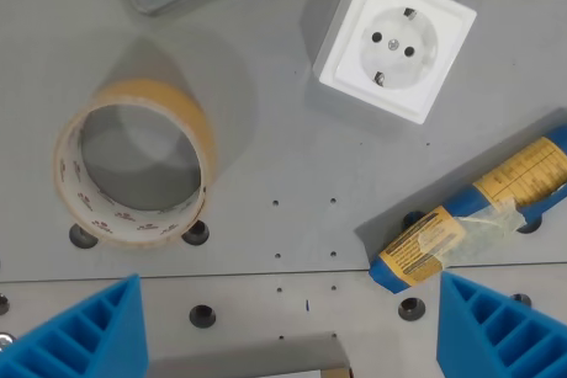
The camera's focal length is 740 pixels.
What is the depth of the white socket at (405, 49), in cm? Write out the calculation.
Physical size ≈ 6.5 cm
Edge pixels: (334, 18), (448, 68)
Size in pixels = √((448 - 334)² + (68 - 18)²) = 124 px
Distance from the camera = focal length · physical size / size in pixels = 740 · 6.5 / 124 = 38.8 cm
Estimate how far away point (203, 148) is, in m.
0.405
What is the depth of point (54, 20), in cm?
41.8
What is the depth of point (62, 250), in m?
0.480
